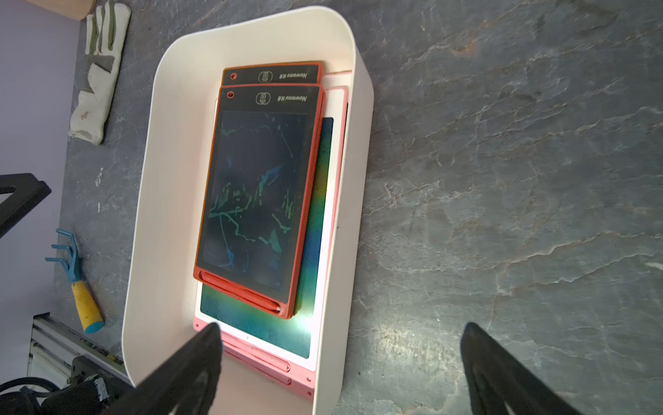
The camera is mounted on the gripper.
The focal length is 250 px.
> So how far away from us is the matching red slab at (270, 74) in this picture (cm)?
The distance between the lens and the matching red slab at (270, 74) is 28.5 cm.
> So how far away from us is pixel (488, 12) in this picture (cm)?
The distance between the lens and pixel (488, 12) is 21.1 cm.
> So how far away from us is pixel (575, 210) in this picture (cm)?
The distance between the lens and pixel (575, 210) is 18.5 cm.
